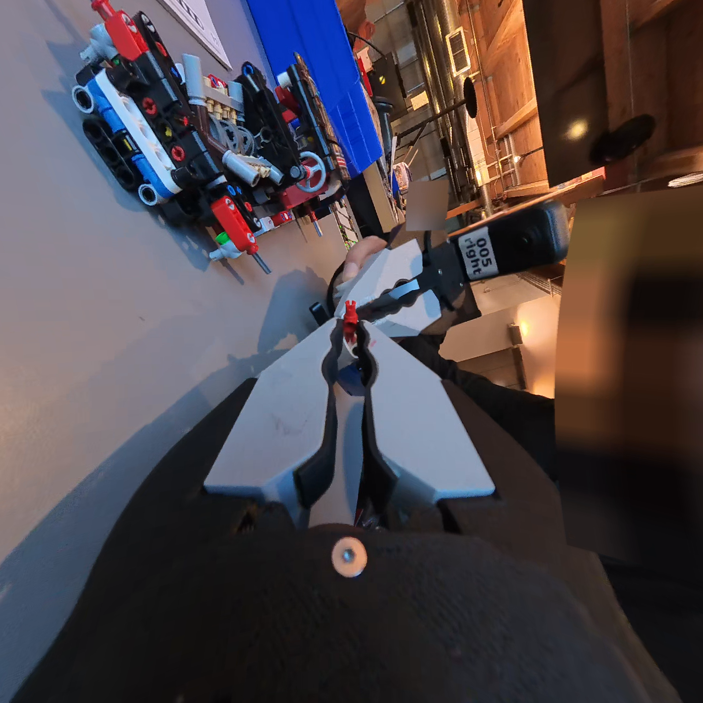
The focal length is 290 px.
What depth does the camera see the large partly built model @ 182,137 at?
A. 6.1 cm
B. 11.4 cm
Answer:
B
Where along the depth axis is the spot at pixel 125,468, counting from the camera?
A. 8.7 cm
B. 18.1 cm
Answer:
A
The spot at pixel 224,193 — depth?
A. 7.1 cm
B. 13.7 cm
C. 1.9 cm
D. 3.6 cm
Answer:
B
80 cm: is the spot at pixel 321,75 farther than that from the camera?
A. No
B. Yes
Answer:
A
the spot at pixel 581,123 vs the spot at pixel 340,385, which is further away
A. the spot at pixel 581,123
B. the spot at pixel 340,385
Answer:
A
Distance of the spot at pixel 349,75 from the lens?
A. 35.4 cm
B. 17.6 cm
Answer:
A
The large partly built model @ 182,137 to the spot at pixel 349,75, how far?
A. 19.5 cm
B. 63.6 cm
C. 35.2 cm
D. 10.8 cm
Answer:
C
